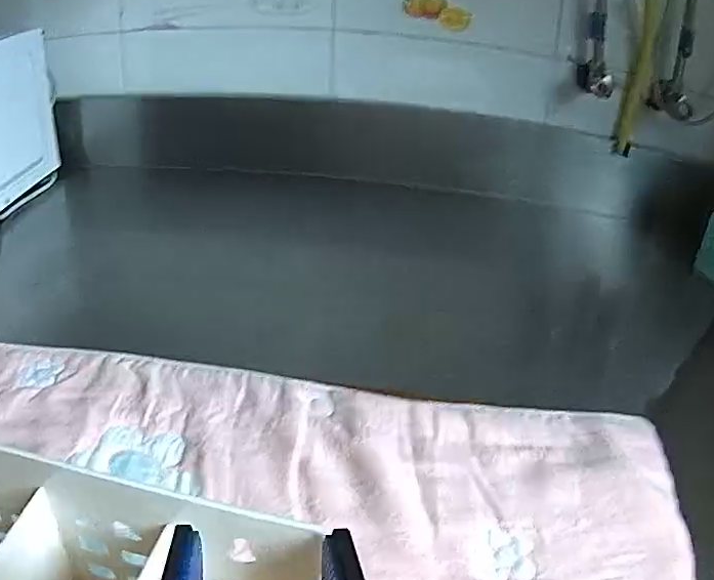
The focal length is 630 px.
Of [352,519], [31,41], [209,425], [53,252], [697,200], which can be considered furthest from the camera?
[697,200]

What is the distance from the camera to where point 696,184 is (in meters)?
0.926

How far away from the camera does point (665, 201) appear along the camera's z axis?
0.948m

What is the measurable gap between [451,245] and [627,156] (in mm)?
371

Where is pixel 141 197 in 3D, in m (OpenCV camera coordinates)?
(-0.307, -0.141, 0.876)

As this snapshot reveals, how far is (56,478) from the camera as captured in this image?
230 mm

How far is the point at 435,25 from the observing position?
2.883ft

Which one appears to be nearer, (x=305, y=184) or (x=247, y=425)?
(x=247, y=425)

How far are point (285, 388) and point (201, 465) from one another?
103 mm

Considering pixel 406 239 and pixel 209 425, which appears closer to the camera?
pixel 209 425

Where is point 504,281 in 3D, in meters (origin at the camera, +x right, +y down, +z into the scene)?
(0.173, -0.013, 0.728)

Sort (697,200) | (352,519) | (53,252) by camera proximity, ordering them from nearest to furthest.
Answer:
1. (352,519)
2. (53,252)
3. (697,200)

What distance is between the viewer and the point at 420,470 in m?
0.436

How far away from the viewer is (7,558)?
210mm

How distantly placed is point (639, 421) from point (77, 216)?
2.403ft

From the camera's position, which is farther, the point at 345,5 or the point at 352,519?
the point at 345,5

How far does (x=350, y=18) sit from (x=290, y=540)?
32.69 inches

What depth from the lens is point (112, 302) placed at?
616mm

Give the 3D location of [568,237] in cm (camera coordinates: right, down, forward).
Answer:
(30.4, -8.2, 87.4)

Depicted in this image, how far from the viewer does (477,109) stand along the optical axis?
935 mm

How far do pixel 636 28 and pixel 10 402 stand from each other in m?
0.941

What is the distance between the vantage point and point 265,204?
86.6 centimetres

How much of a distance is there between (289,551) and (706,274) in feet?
2.696
